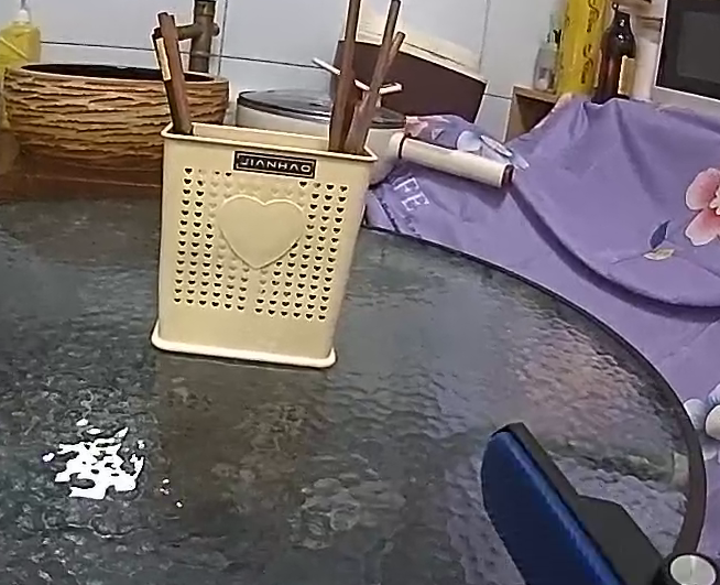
Please report the distance between the lens and the spot at pixel (697, 80). [millimetres] Digits only.
1094
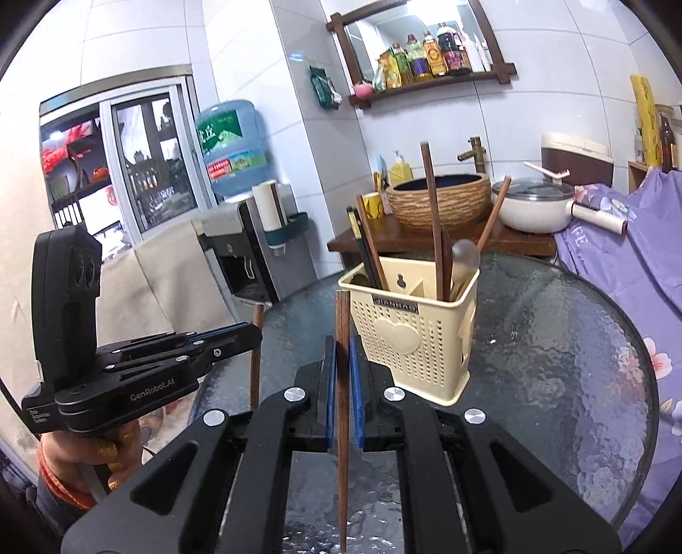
Please report the distance between the lens and the spot at pixel (186, 242). [millimetres] Digits only.
1003
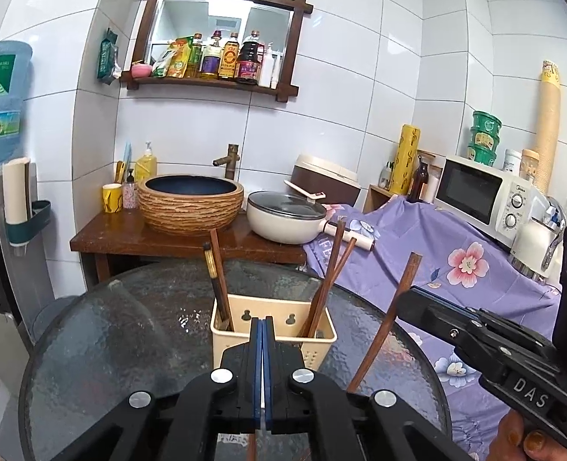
Please report the distance between the lens and the spot at pixel (276, 348). [millimetres] Digits only.
95
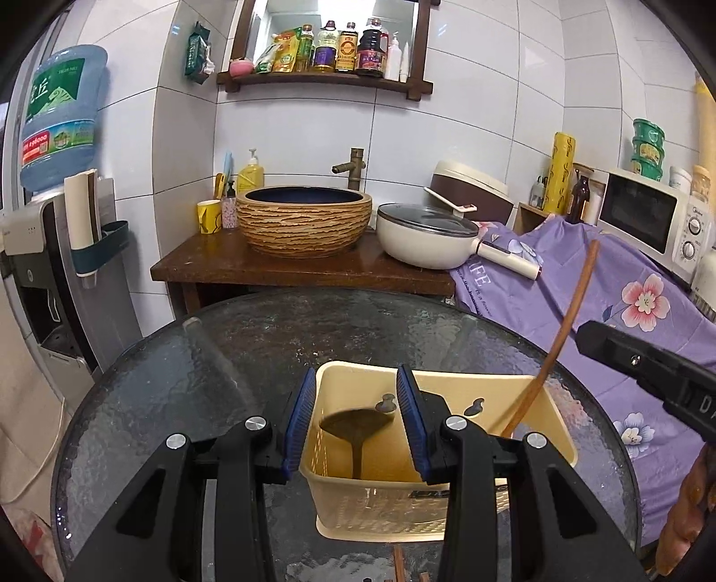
Please report the distance between the lens and the spot at pixel (162, 422). [millimetres] Digits only.
235
